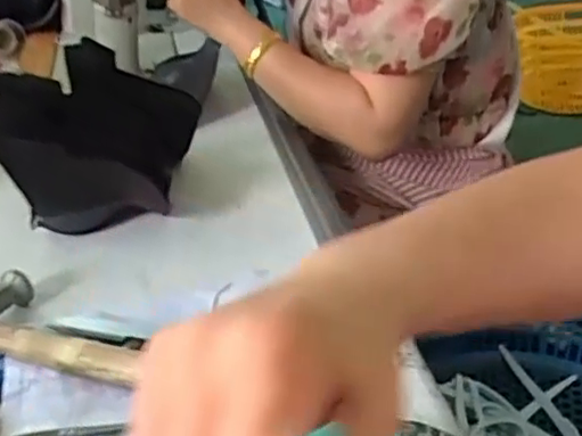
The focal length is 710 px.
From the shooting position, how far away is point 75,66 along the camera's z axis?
0.603m

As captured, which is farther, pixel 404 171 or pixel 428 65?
pixel 404 171

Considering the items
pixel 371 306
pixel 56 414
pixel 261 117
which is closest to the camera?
pixel 371 306

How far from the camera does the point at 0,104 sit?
1.815 ft

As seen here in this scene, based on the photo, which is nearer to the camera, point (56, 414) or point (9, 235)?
point (56, 414)

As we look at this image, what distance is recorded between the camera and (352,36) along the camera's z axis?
29.46 inches

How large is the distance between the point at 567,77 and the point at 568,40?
0.161 m

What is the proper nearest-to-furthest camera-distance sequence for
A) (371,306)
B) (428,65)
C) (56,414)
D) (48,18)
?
1. (371,306)
2. (56,414)
3. (428,65)
4. (48,18)

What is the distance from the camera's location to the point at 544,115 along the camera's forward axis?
245.5cm

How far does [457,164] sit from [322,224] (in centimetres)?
30.8

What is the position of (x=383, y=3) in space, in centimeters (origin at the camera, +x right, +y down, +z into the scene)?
(9.6, -22.4, 73.5)

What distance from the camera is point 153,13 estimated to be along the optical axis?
47.78 inches

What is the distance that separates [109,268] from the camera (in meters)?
0.625

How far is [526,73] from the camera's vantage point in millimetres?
2506

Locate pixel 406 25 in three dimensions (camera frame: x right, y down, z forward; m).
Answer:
(0.118, -0.198, 0.723)

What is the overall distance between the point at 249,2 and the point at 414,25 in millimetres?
519

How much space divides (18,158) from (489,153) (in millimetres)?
602

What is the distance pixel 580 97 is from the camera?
2394mm

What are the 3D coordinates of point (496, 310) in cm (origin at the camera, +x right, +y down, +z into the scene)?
(8.3, 3.7, 28.7)

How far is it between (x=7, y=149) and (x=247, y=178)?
0.825 ft

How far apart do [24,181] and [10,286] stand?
0.090m

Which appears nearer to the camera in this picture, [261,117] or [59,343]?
[59,343]

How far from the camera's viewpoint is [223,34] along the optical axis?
0.817m
